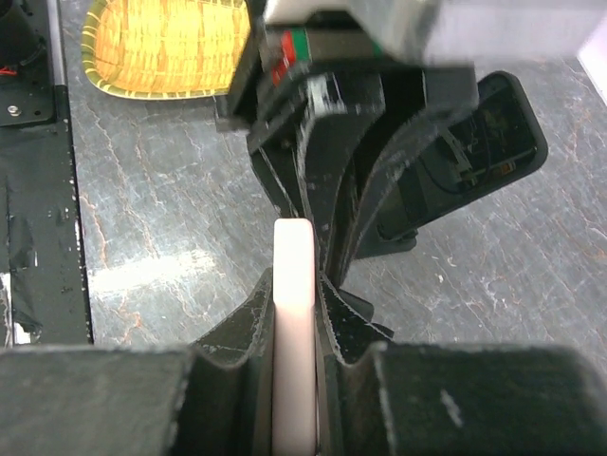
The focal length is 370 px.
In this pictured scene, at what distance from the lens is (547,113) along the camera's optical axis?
1.666 ft

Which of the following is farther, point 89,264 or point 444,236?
point 444,236

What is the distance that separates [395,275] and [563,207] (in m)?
0.25

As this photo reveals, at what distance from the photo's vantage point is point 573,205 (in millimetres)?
461

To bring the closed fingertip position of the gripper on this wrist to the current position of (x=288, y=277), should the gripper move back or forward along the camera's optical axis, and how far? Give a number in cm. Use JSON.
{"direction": "back", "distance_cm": 4.3}

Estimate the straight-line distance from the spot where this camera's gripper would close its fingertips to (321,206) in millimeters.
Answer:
31

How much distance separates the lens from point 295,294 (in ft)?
0.34

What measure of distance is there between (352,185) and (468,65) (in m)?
0.06

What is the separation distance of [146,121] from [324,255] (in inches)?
13.16

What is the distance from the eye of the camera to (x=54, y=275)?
34.6cm

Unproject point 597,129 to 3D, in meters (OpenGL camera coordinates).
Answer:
(0.412, 0.138, -0.511)

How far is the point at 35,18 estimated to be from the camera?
43.2 cm

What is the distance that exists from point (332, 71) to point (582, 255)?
0.48 metres

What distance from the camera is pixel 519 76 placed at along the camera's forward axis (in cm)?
52.4

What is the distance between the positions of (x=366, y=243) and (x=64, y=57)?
0.41 m

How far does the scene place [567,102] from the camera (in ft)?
1.71

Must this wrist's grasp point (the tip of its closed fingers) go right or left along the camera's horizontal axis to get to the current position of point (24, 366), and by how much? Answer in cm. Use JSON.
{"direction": "left", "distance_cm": 2.3}

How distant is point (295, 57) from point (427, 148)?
0.22 metres

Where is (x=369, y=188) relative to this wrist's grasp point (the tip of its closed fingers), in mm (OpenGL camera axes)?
(29, 37, -1)

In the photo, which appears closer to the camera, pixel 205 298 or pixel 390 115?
pixel 390 115

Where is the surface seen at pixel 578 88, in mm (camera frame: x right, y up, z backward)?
(401, 203, -533)

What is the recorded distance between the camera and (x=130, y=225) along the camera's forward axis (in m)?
0.37

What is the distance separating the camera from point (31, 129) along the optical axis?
1.281 feet

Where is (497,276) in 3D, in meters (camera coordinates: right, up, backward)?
(0.219, -0.054, -0.413)

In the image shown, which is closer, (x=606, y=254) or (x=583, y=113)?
(x=606, y=254)

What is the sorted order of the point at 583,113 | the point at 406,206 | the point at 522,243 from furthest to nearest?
1. the point at 583,113
2. the point at 522,243
3. the point at 406,206

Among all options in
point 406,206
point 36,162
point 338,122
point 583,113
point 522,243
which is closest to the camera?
point 338,122
